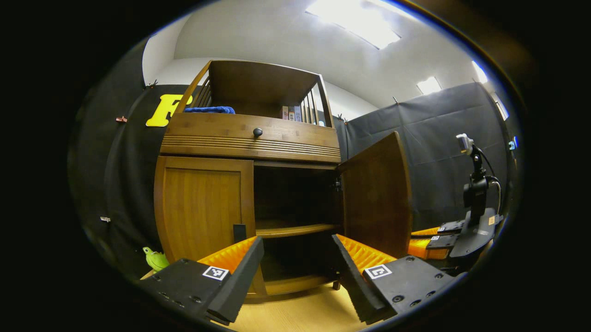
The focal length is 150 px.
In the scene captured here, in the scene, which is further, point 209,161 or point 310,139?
point 310,139

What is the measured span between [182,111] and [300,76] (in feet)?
1.953

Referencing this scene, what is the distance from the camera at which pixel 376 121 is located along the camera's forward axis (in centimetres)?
116.9

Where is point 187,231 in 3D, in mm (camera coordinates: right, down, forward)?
(-273, 185, 269)

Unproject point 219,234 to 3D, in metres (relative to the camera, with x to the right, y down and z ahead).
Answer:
(-0.189, 0.192, 0.304)

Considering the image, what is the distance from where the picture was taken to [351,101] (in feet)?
7.017

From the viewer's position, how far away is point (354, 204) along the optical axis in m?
0.392

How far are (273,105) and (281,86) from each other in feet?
0.546

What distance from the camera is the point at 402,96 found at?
79.10 inches

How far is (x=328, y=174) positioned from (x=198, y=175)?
427 millimetres

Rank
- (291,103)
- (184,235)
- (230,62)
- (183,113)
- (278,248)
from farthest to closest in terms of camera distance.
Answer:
1. (291,103)
2. (278,248)
3. (230,62)
4. (183,113)
5. (184,235)

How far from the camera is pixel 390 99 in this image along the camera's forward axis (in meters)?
2.223

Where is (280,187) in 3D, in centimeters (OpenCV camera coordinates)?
(-6.9, 11.6, 74.0)

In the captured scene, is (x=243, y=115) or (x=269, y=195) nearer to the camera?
(x=243, y=115)

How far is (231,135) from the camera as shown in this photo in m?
0.374

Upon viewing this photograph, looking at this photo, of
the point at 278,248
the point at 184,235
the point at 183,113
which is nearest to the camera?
the point at 184,235

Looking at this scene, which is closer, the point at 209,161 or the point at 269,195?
the point at 209,161

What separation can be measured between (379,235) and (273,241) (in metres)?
0.620

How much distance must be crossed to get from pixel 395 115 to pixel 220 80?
1.366 metres

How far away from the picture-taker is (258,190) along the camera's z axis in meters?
0.714

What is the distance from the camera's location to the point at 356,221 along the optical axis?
1.218 ft

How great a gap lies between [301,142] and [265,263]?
0.715m

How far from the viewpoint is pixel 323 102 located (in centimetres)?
59.7
